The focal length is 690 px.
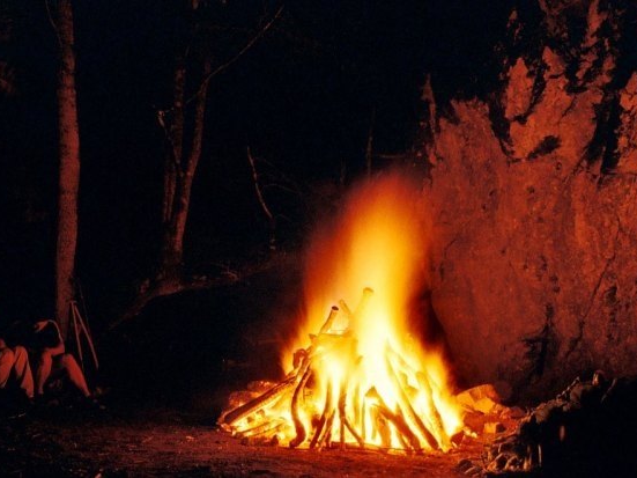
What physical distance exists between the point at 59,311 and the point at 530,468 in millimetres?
7064

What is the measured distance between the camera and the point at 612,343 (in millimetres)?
7101

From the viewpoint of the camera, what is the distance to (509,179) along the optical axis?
321 inches

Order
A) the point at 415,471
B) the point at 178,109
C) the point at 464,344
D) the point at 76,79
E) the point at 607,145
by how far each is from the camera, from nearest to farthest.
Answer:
the point at 415,471, the point at 607,145, the point at 464,344, the point at 178,109, the point at 76,79

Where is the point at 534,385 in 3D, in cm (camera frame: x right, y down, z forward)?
(244, 166, 792)

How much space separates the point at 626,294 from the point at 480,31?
11.8 feet

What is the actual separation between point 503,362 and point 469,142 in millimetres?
2676

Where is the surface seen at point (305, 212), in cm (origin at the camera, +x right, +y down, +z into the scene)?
(-23, -47, 1214)

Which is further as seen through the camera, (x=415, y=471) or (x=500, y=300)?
(x=500, y=300)

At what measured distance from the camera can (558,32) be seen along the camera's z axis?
7.73m

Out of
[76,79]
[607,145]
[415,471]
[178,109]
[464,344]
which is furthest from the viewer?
[76,79]

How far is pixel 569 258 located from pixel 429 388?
2.07m

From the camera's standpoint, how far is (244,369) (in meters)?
10.7

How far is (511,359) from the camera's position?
26.7ft

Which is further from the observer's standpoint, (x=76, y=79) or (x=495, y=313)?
(x=76, y=79)

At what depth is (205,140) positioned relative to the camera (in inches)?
513

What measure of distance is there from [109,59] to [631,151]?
10303 millimetres

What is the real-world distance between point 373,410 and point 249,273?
5464mm

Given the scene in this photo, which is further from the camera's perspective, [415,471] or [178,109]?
[178,109]

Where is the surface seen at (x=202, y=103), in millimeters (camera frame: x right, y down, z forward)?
(-1890, -2209, 11178)

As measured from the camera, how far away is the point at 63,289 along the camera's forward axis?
10020 millimetres

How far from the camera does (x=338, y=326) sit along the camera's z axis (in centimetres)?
842

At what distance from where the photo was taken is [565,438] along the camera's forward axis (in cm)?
562
